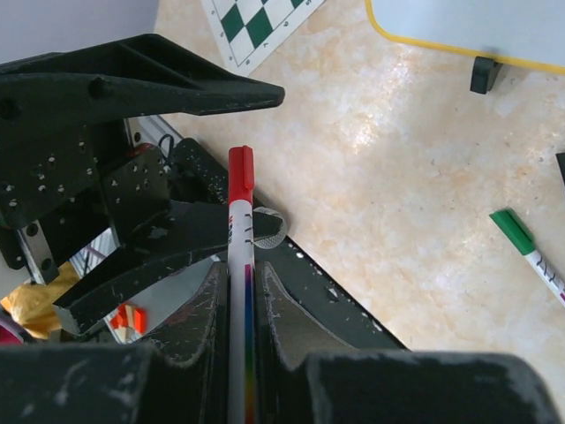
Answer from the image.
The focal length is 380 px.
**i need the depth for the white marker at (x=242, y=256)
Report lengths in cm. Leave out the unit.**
14.3

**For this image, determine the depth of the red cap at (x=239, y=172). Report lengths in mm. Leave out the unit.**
179

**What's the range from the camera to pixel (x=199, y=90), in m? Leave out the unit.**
0.163

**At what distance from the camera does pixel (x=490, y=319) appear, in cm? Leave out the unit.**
35.7

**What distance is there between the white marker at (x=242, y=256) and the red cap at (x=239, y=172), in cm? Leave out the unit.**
5.1

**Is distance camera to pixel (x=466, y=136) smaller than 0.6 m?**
yes

